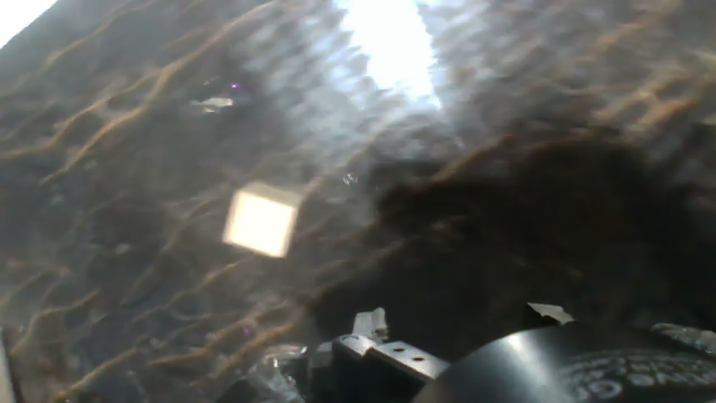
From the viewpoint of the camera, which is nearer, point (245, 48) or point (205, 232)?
point (245, 48)

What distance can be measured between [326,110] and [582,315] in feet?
0.61

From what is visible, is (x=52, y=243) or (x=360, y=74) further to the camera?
(x=52, y=243)

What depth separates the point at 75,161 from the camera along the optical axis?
28.9 centimetres

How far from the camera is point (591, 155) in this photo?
0.28 meters

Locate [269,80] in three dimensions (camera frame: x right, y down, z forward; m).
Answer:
(-0.053, -0.068, 0.276)

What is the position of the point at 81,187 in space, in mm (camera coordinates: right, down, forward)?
(-163, -10, 292)

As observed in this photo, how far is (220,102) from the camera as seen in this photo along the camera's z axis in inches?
11.01

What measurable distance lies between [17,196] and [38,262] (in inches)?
1.59

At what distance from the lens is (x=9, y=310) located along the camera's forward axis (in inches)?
12.10

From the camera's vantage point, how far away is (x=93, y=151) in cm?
28.8

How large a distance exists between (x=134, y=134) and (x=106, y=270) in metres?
0.08

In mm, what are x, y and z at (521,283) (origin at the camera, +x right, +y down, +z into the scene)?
(90, 45, 292)

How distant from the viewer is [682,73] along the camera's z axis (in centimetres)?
26.6

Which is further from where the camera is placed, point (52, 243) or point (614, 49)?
point (52, 243)

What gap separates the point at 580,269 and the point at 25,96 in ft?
1.07

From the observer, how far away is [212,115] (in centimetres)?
28.1

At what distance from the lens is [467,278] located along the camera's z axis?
0.960ft

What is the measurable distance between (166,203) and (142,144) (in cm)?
3.5

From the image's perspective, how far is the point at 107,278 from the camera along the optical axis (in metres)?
0.30

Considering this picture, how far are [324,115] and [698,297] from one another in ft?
0.77
